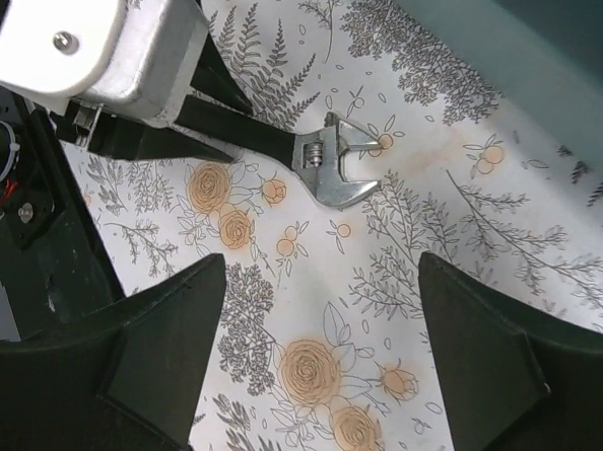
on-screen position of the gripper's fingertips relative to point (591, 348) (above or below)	above
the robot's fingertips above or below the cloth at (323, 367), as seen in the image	above
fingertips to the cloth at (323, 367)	11.4 centimeters
